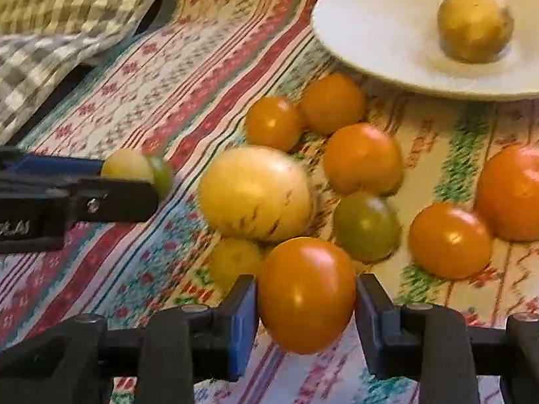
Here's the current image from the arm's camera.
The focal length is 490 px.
- width of the large yellow fruit at x=256, y=192 more than 100 mm?
- No.
- Moving the orange fruit at x=524, y=198 toward the plate at x=377, y=20: is that a move to the left or to the right in this view?
- Left.
- What 3D move in camera directions (left/right, up/down, forward/back) takes the large yellow fruit at x=256, y=192 to the position of the plate at x=377, y=20?
- Right: 72 mm, up: 118 mm, forward: 132 mm.
- For the orange fruit at x=524, y=198 to reach the plate at x=377, y=20, which vertical direction in the image does it need to move?
- Up.
- to bring the orange fruit at x=524, y=198 to the plate at x=377, y=20, closer to camera or farther from camera?
- Farther.
